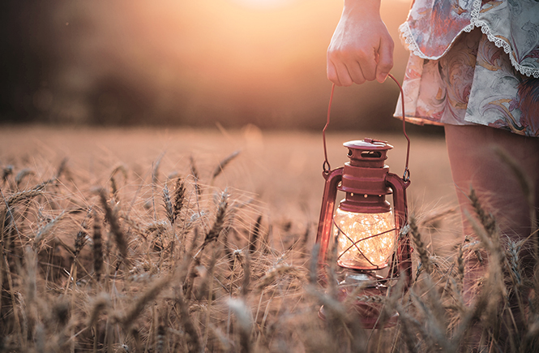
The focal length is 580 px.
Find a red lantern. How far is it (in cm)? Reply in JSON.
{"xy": [365, 226], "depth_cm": 77.7}
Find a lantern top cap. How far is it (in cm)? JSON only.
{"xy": [368, 144], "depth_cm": 72.0}
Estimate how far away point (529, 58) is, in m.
0.690
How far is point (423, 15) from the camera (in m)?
0.763
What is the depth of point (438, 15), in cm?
73.9
